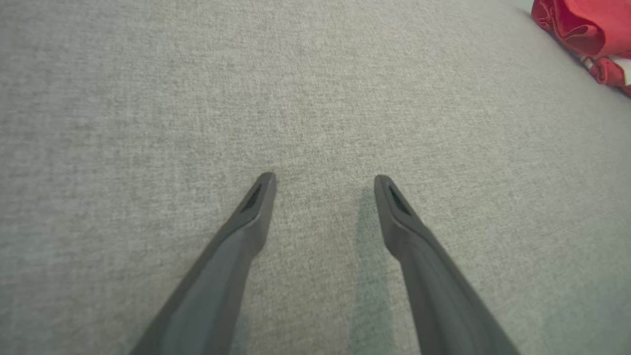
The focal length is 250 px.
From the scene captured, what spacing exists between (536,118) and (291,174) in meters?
0.189

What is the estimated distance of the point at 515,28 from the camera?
9.62 inches

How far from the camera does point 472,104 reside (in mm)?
150

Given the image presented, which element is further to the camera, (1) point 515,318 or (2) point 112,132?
(1) point 515,318

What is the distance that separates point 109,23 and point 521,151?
22.8cm

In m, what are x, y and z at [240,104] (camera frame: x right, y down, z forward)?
(-0.031, -0.031, 0.101)

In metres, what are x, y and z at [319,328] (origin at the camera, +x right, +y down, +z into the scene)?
(0.001, 0.050, 0.082)

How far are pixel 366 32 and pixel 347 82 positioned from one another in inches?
1.90

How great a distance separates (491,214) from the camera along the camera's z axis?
0.122 m

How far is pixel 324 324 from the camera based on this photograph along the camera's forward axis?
0.083 m

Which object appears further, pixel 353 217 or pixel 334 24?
pixel 334 24

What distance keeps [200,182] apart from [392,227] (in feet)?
0.219

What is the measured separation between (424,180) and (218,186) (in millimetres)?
91

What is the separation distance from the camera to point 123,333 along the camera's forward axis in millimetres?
65

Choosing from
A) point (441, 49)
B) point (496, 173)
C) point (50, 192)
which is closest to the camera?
point (50, 192)

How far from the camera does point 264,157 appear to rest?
95 millimetres

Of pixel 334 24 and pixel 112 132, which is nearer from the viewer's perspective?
pixel 112 132

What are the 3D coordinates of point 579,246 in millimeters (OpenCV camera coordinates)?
(157, 42, 139)

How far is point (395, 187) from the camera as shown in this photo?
0.093m

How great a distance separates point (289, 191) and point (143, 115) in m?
0.061

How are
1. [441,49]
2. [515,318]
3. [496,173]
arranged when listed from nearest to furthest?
[515,318] → [496,173] → [441,49]

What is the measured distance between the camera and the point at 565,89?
214 mm

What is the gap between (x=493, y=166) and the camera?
13.4 centimetres
